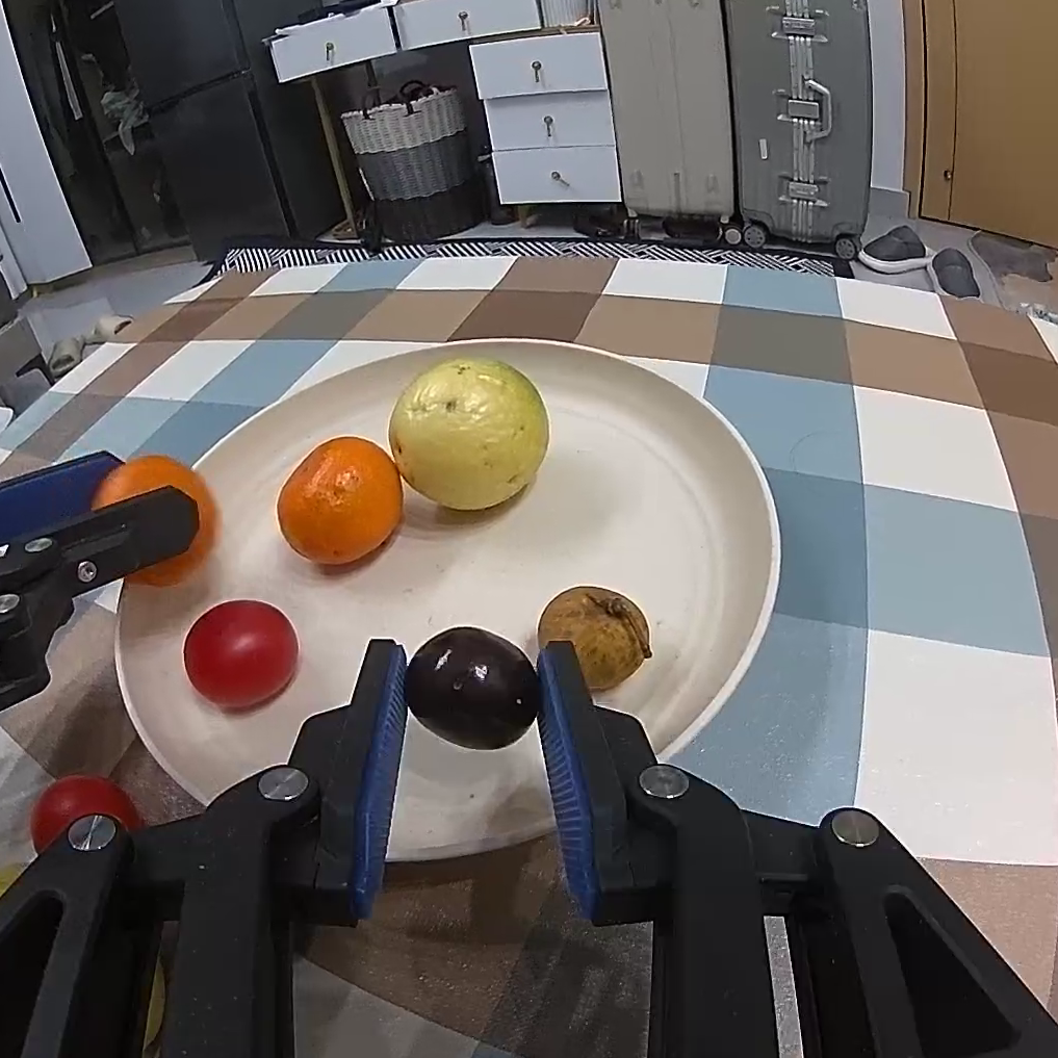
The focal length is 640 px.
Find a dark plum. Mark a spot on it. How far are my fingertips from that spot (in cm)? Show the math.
Where the fingertips would meet: pixel (474, 684), depth ~ 12.9 cm
Dark plum: pixel (473, 686), depth ~ 11.5 cm
Ahead = object depth - fingertip depth = 11.5 - 12.9 = -1.4 cm
Right of the fingertips ~ 0.0 cm
Down from the fingertips ~ -0.4 cm
Distance = sqrt(ahead**2 + right**2 + down**2) = sqrt((-1.4)**2 + 0.0**2 + (-0.4)**2) = 1.5 cm
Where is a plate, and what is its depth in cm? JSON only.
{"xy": [700, 455], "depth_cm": 20.4}
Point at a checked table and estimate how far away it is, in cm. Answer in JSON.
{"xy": [1012, 579], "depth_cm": 15.6}
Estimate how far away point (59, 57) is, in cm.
183.8
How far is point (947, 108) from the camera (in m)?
1.351
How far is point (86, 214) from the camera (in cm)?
246.8
